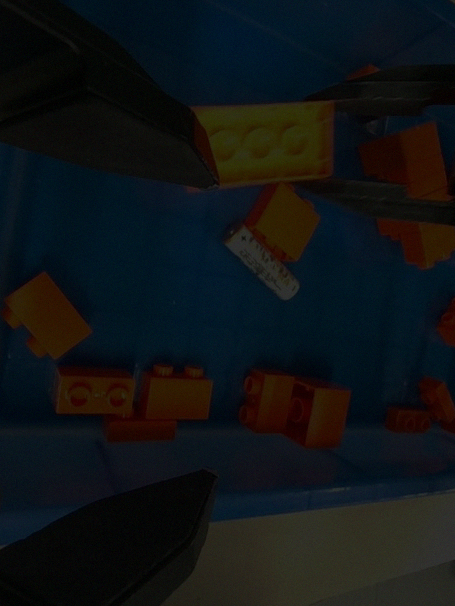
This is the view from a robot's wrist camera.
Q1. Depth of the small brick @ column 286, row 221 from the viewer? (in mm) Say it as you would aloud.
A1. two hundred millimetres

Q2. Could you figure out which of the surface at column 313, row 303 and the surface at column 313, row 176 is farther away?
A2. the surface at column 313, row 303

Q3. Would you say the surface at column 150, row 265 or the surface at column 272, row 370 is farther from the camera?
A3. the surface at column 272, row 370

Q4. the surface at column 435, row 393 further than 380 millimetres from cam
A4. no

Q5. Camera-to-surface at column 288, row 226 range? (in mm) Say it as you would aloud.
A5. two hundred one millimetres

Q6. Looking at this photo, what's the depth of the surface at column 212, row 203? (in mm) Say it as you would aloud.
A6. two hundred millimetres

